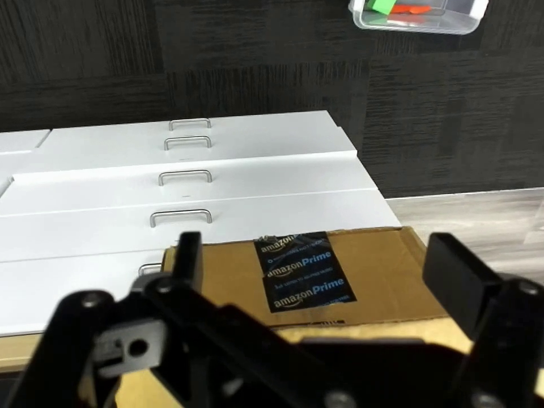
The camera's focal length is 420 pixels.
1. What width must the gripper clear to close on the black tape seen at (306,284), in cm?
6.8 centimeters.
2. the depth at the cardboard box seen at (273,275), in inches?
13.9 inches.
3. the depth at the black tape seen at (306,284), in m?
0.343 meters.
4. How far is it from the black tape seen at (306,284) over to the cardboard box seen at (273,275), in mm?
29 millimeters.
